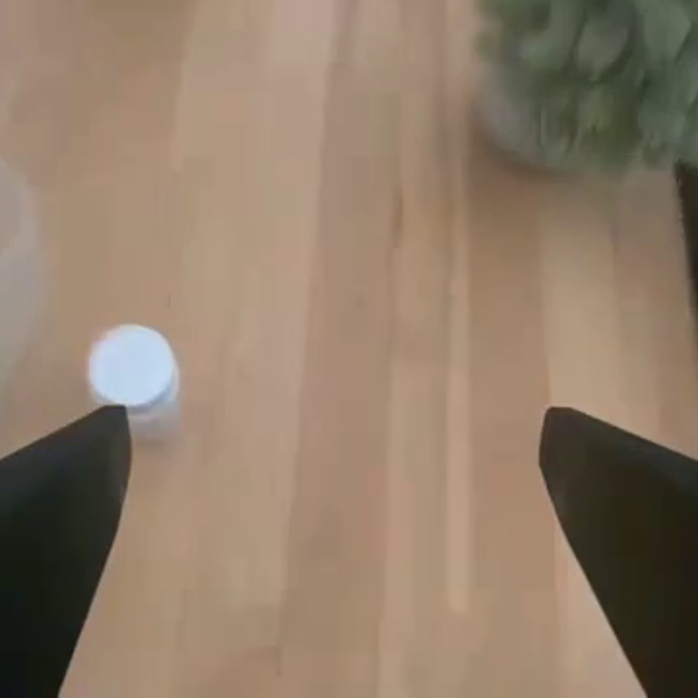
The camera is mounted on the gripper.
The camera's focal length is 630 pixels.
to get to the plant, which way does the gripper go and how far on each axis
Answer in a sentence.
The move is 0.148 m right, 0.074 m up and 0.220 m forward.
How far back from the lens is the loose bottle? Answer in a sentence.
It's roughly 0.262 m from the lens.
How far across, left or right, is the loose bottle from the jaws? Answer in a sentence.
My estimate is 0.072 m left.
